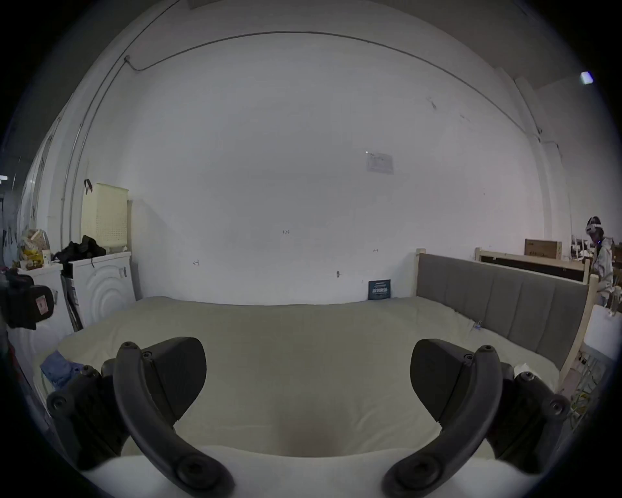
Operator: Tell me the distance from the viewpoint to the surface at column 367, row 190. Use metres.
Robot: About 1.18 m.
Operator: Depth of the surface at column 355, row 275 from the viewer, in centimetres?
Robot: 121 cm or so.
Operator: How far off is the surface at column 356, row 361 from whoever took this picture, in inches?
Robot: It's 22 in away.
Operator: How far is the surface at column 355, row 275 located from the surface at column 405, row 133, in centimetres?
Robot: About 121 cm, straight-line.
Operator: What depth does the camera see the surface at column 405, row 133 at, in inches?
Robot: Looks like 46 in.
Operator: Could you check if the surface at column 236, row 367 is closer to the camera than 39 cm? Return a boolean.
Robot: False
